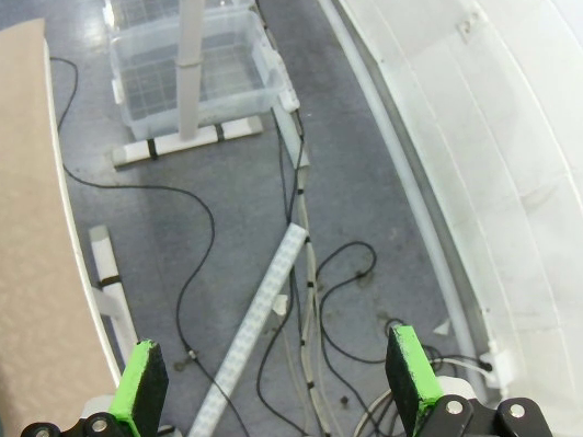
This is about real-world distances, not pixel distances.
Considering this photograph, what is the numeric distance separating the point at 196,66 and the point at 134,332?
74.4cm

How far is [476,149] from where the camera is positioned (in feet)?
3.664

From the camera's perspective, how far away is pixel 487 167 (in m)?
1.097

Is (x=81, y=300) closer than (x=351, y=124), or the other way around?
(x=81, y=300)

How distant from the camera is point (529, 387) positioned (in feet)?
3.527

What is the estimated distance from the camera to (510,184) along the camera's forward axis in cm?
102.4

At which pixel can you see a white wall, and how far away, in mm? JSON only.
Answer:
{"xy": [514, 133], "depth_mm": 958}

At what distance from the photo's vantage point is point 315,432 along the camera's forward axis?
3.614 ft

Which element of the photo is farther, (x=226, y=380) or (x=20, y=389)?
(x=226, y=380)

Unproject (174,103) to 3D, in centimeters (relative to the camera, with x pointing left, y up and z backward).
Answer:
(39.3, 39.2, -126.9)

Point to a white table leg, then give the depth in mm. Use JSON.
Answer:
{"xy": [191, 50], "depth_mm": 812}

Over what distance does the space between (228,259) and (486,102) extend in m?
0.896

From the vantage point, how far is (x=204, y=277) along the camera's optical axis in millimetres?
1154

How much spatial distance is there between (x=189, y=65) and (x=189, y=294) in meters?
0.643

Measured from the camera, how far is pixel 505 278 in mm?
1124

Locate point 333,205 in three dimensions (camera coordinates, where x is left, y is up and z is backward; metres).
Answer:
(-0.140, 0.044, -1.315)

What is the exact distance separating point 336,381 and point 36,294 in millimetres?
1053

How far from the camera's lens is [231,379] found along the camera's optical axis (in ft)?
3.529
